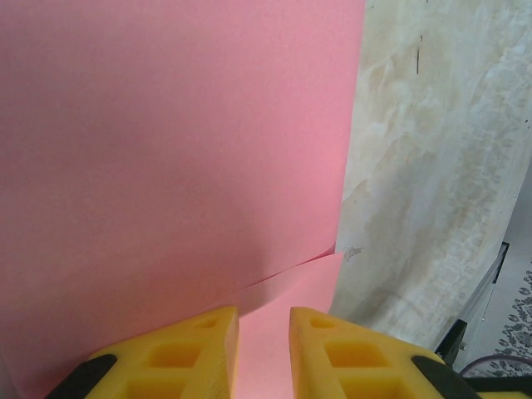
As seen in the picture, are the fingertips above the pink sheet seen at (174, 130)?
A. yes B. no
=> B
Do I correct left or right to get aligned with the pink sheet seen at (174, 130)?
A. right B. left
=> B
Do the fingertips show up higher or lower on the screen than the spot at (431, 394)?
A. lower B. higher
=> B
